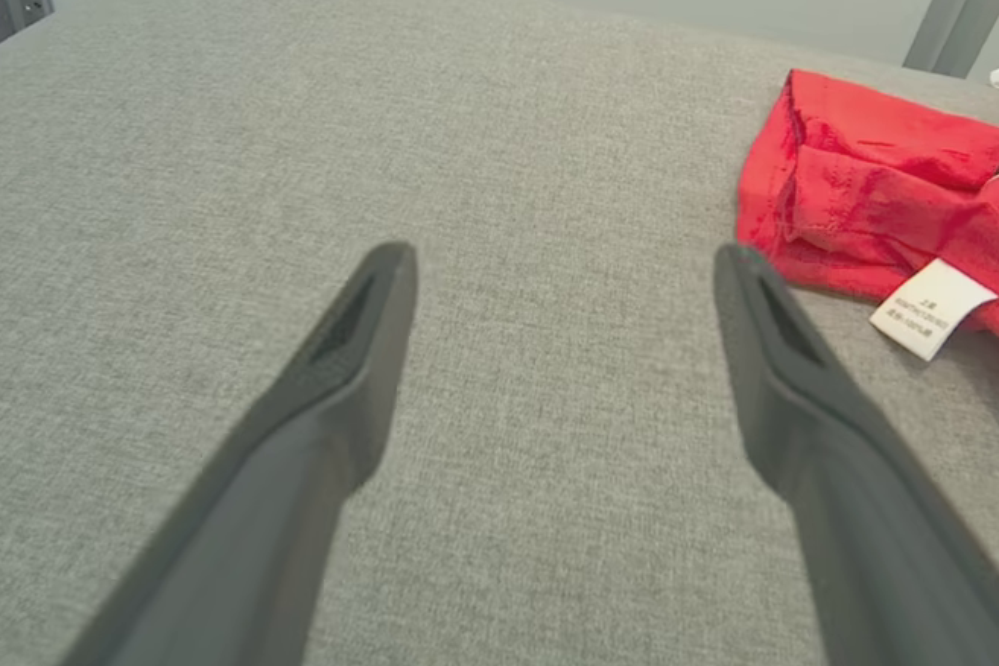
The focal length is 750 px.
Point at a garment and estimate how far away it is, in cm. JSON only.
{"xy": [925, 184], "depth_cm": 25.3}
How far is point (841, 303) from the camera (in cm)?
25.5
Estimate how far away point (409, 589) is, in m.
0.169
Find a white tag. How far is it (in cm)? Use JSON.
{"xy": [917, 317], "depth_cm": 24.0}
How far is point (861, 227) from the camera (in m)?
0.259
